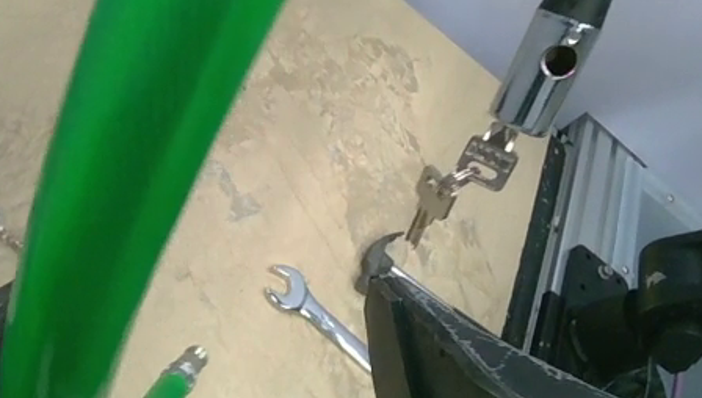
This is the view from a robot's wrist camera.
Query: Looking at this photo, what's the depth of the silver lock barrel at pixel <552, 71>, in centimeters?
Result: 23 cm
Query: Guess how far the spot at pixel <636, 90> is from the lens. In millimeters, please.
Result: 800 mm
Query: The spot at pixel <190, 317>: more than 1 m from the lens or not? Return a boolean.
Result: false
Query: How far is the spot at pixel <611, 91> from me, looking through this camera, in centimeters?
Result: 81 cm
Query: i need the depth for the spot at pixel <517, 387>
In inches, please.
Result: 3 in
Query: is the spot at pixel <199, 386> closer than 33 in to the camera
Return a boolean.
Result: true
